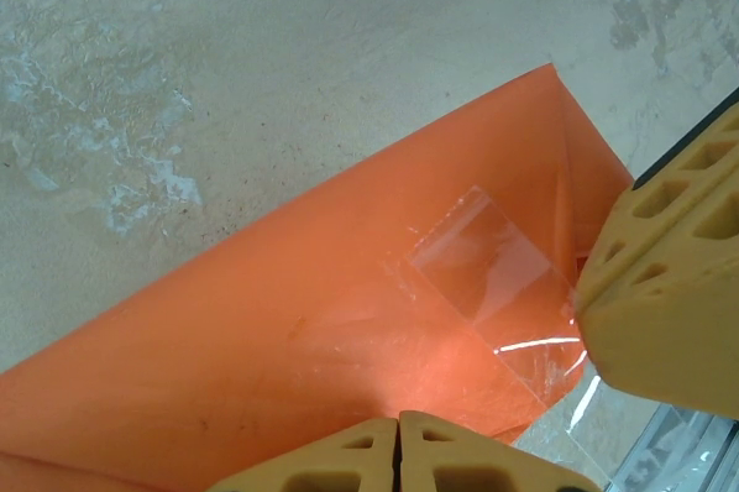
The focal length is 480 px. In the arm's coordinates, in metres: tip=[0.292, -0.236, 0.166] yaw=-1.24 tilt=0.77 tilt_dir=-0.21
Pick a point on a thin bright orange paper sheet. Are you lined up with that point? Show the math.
Thin bright orange paper sheet: at (408, 286)
Spot straight below the gripper: (249, 383)
Gap right in the picture ≈ 0.002 m
Gap up in the picture ≈ 0.029 m
Picture right, in the arm's axes = (cos(yaw), sin(yaw)) = (cos(-1.24), sin(-1.24)) = (0.325, -0.946)
Picture up, in the arm's axes = (-sin(yaw), cos(yaw)) = (0.946, 0.325)
Move = gap right × picture right + gap up × picture up = 0.002 × (0.325, -0.946) + 0.029 × (0.946, 0.325) = (0.028, 0.008) m
Target = tip + move = (0.292, -0.236) + (0.028, 0.008) = (0.320, -0.228) m
Distance to move = √(0.028² + 0.008²) = 0.029 m
Lined up (within 0.02 m)? 0.029 ≥ 0.02, so no
